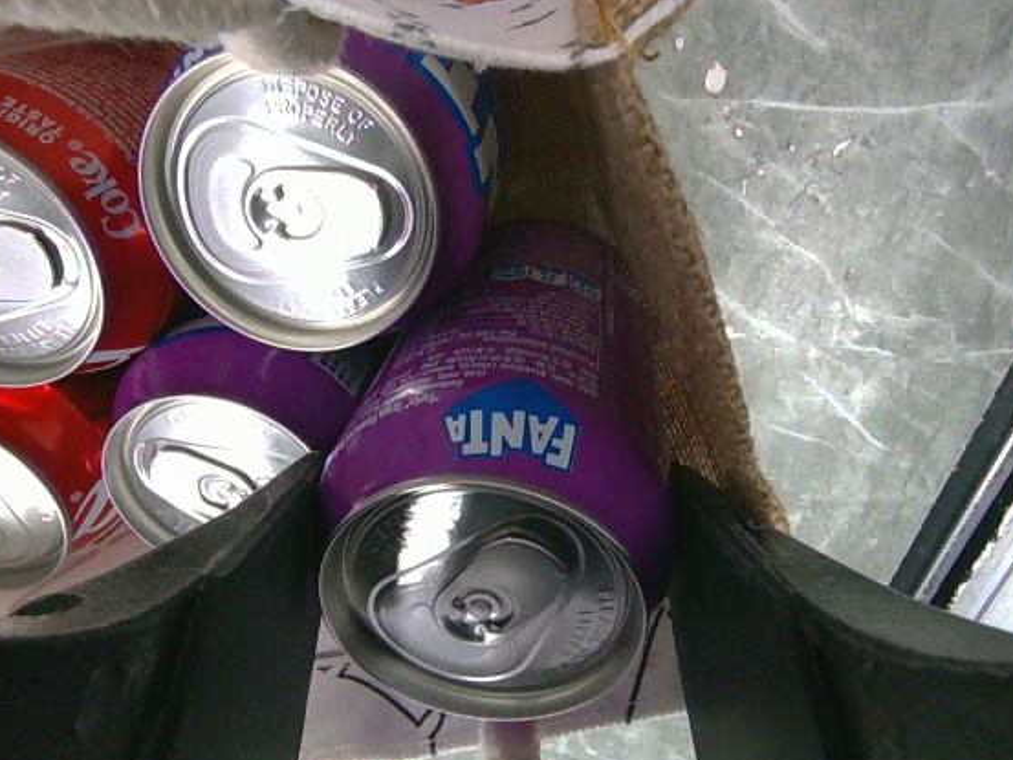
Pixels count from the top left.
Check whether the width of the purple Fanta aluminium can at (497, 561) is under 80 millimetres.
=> Yes.
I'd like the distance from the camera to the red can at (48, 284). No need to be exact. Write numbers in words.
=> One hundred thirty-four millimetres.
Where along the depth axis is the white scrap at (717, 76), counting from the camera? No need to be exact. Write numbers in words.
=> Two hundred seventeen millimetres.
